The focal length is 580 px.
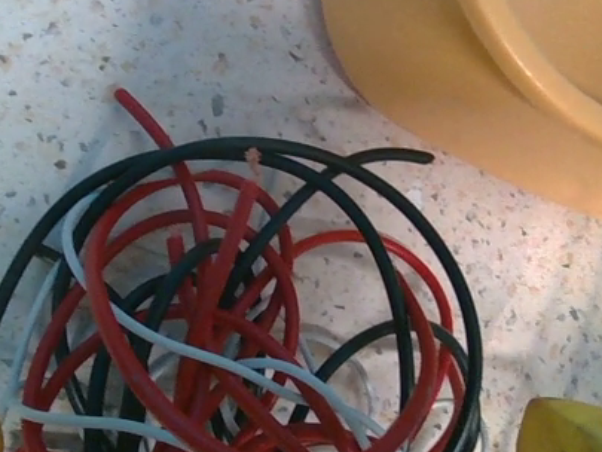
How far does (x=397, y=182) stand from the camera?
0.168 meters

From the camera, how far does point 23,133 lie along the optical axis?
0.123m

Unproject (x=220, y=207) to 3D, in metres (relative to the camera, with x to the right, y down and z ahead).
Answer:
(-0.020, -0.005, 0.144)

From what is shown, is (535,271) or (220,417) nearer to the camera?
(220,417)

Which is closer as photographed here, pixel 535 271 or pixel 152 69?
pixel 152 69

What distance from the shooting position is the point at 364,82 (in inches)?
5.87

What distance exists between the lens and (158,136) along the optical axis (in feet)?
0.433

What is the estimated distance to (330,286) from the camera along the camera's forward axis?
157mm

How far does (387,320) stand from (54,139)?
0.100 m

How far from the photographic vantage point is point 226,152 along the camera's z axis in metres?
0.129

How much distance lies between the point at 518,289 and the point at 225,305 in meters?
0.104

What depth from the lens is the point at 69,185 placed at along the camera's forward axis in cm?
12.8

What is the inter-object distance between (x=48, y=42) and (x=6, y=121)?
21 mm

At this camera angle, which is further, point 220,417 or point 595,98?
point 595,98

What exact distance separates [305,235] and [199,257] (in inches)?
1.51

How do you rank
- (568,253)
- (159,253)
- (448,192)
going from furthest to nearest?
(568,253)
(448,192)
(159,253)

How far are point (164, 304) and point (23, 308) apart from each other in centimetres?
3.3

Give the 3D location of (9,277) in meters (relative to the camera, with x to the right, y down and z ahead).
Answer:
(-0.062, 0.011, 0.117)

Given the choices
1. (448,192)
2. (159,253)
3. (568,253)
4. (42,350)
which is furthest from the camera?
(568,253)

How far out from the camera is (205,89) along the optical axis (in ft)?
0.469

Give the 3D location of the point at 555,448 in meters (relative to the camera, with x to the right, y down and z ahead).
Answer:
(0.037, 0.032, 0.088)

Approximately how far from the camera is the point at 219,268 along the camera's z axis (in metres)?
0.119

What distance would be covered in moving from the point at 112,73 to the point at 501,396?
0.146 m
